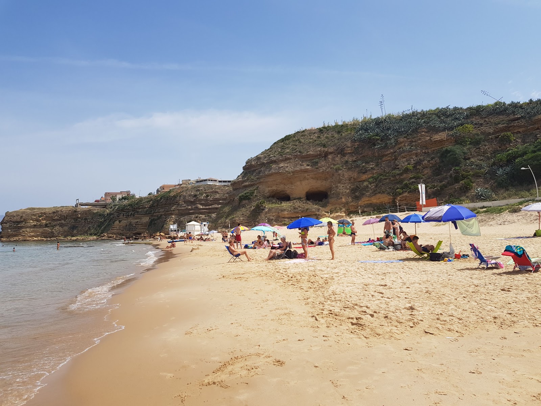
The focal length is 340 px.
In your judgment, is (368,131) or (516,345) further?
(368,131)

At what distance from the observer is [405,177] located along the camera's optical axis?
3578 cm

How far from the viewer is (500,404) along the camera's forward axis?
8.32 feet

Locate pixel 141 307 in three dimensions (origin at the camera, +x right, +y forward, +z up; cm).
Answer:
(-269, 718, -218)

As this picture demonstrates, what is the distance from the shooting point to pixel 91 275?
1369 centimetres

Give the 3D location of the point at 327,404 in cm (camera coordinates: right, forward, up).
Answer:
(46, 279, -163)

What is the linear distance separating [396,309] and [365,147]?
37.9 metres

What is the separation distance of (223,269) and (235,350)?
24.5 feet

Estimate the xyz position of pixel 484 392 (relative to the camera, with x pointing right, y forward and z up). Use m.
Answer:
(1.69, 2.71, -1.50)

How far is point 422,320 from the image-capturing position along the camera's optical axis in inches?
180

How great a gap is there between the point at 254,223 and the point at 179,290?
106 ft

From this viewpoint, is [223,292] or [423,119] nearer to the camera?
[223,292]

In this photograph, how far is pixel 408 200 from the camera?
33.8m

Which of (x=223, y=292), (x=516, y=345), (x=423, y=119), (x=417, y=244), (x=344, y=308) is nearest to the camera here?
(x=516, y=345)

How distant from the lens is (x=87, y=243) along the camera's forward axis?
153ft

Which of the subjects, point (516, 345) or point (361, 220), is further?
point (361, 220)

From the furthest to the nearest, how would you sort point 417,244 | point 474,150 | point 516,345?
point 474,150, point 417,244, point 516,345

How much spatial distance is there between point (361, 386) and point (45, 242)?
6754 centimetres

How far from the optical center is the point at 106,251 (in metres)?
28.7

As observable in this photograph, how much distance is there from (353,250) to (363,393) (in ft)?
36.1

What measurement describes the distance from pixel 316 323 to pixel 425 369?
183 cm

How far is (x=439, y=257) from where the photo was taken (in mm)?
9609

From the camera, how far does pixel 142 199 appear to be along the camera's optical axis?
2458 inches
